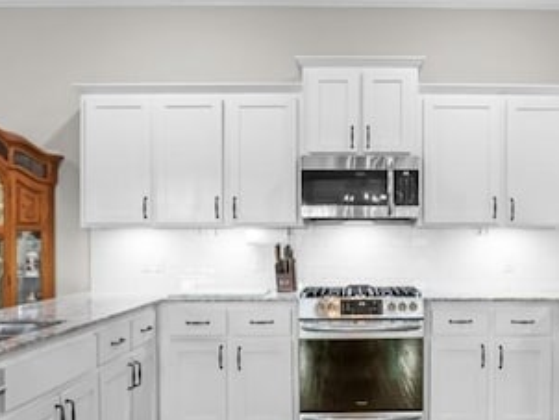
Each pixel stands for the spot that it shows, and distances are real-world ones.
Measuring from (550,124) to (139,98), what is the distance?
281 cm

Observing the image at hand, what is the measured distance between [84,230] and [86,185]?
0.47 metres

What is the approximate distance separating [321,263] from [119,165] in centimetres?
155

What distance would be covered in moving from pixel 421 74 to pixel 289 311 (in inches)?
78.8

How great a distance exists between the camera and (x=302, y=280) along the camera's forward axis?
478 centimetres

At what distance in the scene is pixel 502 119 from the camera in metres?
4.35

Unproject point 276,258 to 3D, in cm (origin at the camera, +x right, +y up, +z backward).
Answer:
(-1, -36, -479)

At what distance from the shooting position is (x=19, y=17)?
517 cm

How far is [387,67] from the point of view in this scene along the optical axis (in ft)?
14.3

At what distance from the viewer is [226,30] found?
498 centimetres

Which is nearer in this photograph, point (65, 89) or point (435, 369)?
point (435, 369)

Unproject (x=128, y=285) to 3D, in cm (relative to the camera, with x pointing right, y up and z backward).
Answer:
(-109, -57, -497)

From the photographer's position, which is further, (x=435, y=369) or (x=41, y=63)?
(x=41, y=63)

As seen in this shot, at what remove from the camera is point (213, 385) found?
13.9ft

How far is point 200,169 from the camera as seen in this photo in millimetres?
4572

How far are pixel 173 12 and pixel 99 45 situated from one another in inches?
23.5

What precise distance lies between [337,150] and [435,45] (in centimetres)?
122

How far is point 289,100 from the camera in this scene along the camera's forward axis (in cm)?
450

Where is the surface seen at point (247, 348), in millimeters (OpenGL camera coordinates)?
(-198, -902, -4232)

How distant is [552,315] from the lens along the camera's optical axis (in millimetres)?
4002

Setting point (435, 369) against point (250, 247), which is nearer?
point (435, 369)
